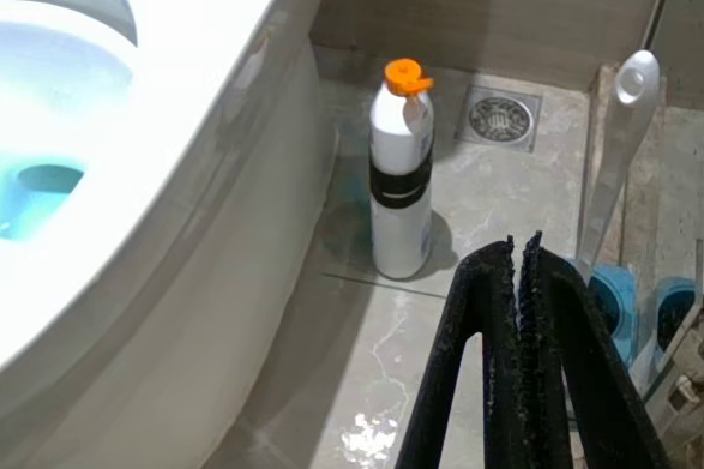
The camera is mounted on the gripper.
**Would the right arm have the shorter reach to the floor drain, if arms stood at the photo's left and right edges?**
yes

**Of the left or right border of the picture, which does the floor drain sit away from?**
left

